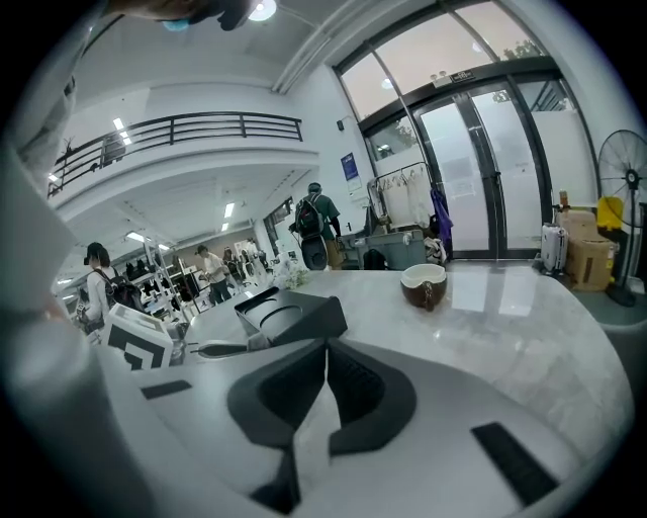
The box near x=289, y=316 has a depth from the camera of 10.5 in.
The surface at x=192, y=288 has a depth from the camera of 88.1 in.
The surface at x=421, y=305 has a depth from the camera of 10.8 in.
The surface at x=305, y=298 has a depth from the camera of 12.6 in.
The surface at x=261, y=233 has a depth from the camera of 198.6 in.
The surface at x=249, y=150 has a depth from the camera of 79.2 in.
